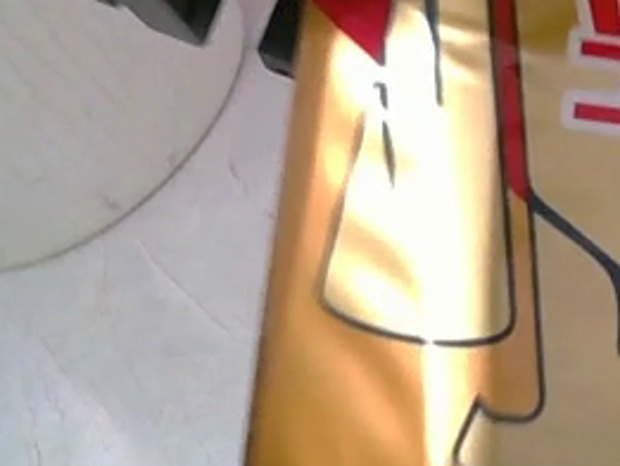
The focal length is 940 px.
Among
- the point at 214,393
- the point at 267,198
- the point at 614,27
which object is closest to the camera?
the point at 614,27

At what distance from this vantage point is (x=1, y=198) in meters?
0.425

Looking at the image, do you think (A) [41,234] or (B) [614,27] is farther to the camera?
(A) [41,234]

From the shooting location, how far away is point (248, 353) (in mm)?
378

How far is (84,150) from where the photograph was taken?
16.67 inches

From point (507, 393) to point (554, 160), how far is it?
21 millimetres

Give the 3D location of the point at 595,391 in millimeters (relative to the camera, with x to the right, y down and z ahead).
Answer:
(26, 14, 85)

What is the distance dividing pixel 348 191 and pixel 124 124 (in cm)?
35.3

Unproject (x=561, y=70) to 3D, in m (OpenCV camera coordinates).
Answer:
(0.022, -0.014, 0.081)

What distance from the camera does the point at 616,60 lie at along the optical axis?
8.1 centimetres

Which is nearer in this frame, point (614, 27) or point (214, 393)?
point (614, 27)

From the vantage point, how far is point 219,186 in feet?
1.442

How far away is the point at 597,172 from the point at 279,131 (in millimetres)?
366

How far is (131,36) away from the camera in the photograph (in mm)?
409

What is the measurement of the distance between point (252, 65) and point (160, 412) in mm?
186

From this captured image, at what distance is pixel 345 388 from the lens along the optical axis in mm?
90

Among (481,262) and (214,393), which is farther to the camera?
(214,393)

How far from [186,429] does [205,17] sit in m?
0.268

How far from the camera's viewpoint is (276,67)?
152mm

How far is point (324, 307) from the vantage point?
91mm

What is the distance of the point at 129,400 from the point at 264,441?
30.5cm

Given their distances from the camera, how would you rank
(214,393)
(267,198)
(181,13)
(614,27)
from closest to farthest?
(614,27), (181,13), (214,393), (267,198)

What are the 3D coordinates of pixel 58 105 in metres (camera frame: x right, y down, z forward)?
(-0.107, -0.055, 0.403)
